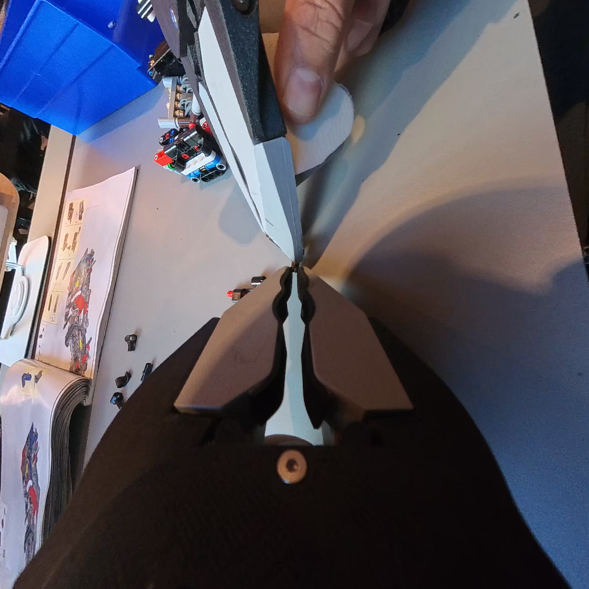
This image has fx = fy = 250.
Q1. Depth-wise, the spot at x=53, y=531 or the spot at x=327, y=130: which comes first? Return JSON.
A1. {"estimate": "spot at x=53, y=531"}

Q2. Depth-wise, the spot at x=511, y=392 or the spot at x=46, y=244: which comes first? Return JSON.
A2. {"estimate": "spot at x=511, y=392"}

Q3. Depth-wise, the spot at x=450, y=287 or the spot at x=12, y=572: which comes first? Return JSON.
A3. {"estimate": "spot at x=450, y=287"}

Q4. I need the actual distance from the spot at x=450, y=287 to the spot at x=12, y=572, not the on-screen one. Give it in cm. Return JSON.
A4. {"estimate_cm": 52.1}

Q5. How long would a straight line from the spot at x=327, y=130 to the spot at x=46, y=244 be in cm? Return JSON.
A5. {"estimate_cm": 53.1}

